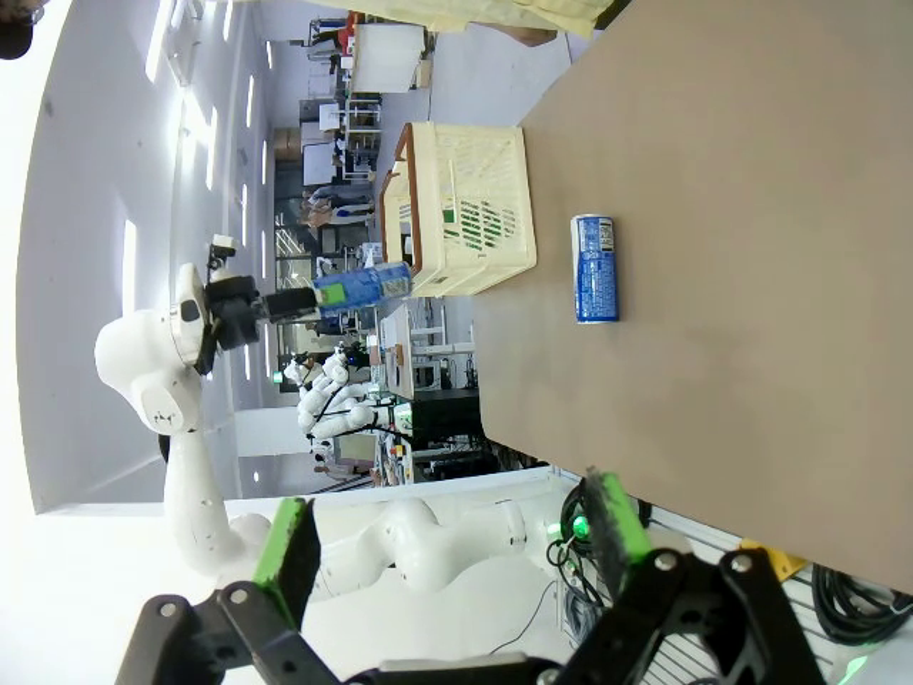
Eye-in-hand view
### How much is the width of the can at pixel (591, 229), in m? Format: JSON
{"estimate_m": 0.051}

